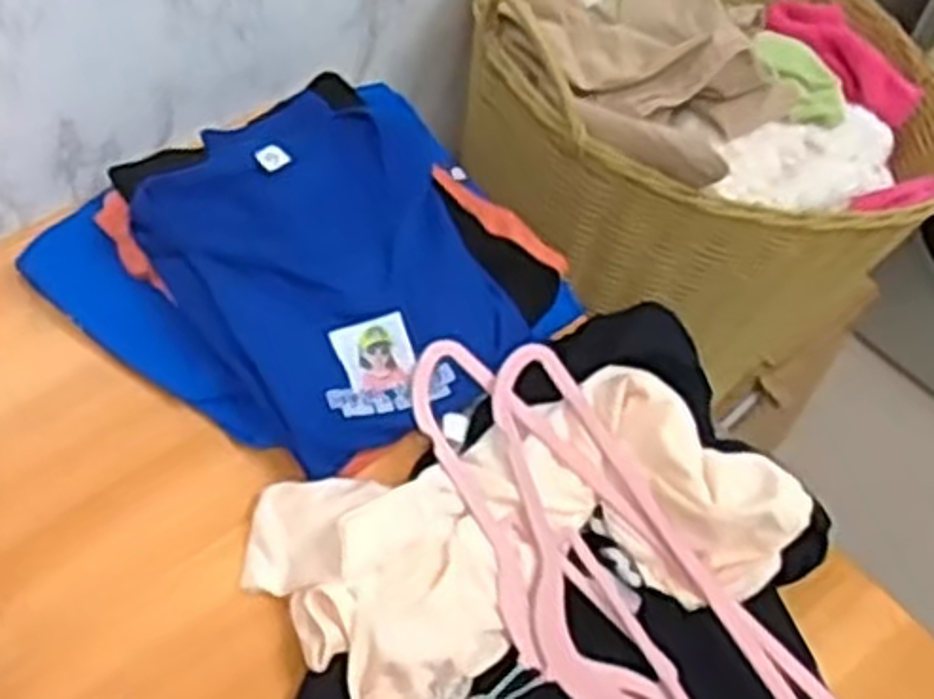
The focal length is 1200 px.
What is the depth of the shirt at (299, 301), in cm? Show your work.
Edge pixels: (205, 133), (391, 442)
True size ≈ 27.4 cm
Size in the image = √((391 - 205)² + (442 - 133)²) = 361 px
Depth = focal length × true size / size in the image = 1200 × 27.4 / 361 = 91.1 cm
